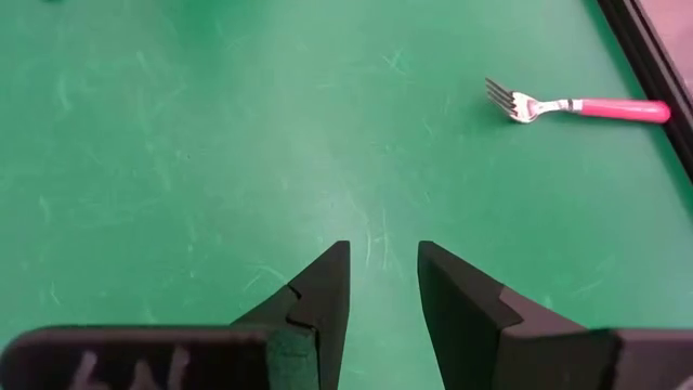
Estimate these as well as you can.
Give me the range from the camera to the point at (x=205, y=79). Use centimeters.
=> about 24.2 cm
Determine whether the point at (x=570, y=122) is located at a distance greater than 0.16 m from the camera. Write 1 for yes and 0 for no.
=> 1
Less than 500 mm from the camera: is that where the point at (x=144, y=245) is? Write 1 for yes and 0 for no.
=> 1
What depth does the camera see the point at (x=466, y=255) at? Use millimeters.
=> about 247 mm
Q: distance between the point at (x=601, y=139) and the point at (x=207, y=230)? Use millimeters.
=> about 324 mm
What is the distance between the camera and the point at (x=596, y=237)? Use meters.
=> about 0.273 m
